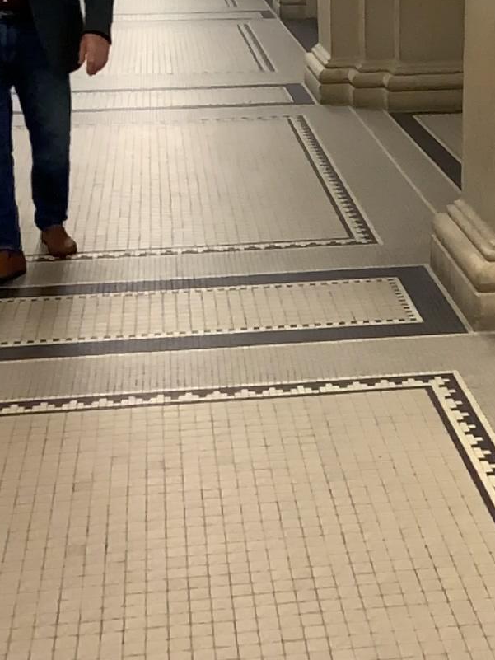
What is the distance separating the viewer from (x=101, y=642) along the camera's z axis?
2600 mm

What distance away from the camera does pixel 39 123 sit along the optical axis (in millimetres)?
4760

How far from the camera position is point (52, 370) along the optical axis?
3949 mm

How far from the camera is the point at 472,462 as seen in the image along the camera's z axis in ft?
10.7

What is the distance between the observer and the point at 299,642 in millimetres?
2570

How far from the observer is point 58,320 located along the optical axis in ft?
14.2

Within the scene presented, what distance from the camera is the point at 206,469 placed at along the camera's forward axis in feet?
10.8

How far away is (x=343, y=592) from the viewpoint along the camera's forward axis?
2729 mm
